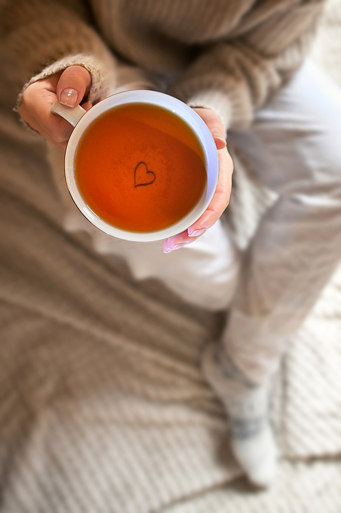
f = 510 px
Find the true width of the white ceramic mug. Answer in inches. No need to be exact. -> 4 in
Compute the depth of the white ceramic mug in camera coordinates. Answer in inches. No need to be exact. -> 14 in
